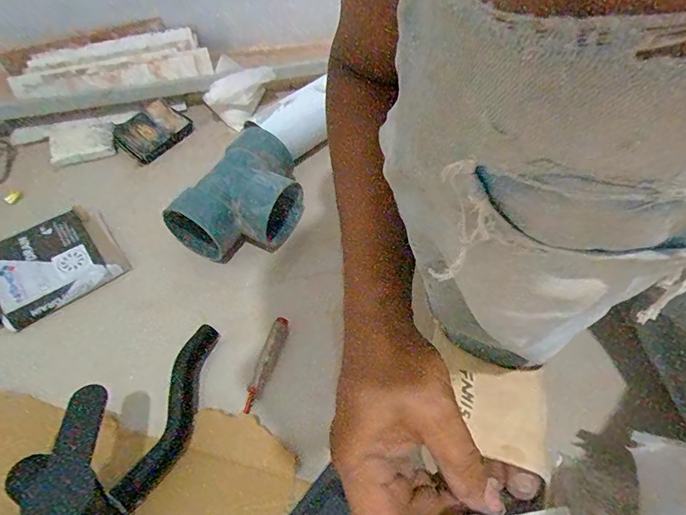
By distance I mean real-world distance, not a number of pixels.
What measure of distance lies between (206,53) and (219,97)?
15.5cm

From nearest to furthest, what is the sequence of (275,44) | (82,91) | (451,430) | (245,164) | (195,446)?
(451,430) < (195,446) < (245,164) < (82,91) < (275,44)

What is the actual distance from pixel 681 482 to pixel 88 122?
0.805m

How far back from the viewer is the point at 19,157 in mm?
611

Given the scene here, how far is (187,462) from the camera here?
0.391 meters

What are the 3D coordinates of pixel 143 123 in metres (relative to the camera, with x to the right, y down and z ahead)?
(-0.295, -0.198, 0.643)

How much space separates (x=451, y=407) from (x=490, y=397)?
0.527 ft

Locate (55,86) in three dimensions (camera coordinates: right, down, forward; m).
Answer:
(-0.443, -0.264, 0.673)

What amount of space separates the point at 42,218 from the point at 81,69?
257 mm

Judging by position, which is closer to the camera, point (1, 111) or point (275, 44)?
point (1, 111)

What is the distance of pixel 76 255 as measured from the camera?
0.500 meters

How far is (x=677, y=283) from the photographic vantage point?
13.3 centimetres

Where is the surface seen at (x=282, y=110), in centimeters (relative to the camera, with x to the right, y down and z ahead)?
(-8.0, -19.4, 57.3)

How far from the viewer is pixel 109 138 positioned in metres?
0.624

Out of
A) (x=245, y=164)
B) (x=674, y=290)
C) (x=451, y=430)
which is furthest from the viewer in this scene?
(x=245, y=164)

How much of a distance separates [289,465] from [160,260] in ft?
0.924

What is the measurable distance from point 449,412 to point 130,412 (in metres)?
0.337

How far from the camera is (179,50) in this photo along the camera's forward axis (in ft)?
2.343

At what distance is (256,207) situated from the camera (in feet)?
1.558

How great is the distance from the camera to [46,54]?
664mm

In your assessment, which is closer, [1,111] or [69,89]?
[1,111]

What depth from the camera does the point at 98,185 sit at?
0.591 meters
